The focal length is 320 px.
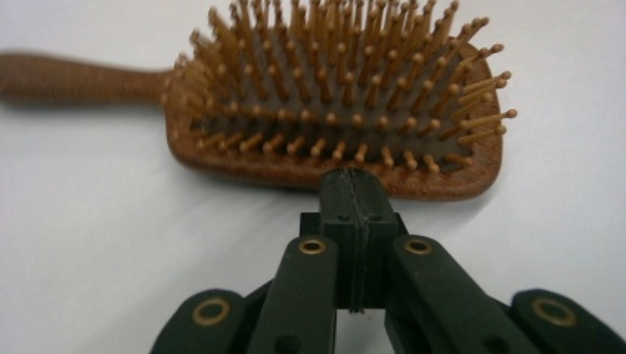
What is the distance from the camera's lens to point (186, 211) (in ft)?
0.418

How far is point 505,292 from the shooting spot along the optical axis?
104 millimetres

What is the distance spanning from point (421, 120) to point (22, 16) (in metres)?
0.265

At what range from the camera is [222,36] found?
0.106m

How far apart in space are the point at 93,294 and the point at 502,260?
0.144 meters

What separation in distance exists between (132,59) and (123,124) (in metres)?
0.049

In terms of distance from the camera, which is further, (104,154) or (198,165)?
(104,154)

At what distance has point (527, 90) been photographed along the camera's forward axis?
14.6cm

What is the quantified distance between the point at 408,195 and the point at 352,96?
36 mm

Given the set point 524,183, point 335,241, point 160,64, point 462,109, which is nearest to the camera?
point 335,241

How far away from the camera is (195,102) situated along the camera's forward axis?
11.0 cm

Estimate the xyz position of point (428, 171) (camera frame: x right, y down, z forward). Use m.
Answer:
(0.036, -0.002, 0.101)

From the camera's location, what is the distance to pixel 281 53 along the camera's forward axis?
4.37 inches

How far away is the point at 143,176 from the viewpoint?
13.8 centimetres

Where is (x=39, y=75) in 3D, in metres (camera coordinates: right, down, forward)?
(-0.125, -0.046, 0.145)

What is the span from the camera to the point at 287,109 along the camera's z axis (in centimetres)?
10.2

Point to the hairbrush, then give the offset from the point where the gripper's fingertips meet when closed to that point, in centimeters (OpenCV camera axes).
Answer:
(332, 111), offset (-0.3, -2.8, -1.3)

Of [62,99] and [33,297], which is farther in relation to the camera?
[62,99]
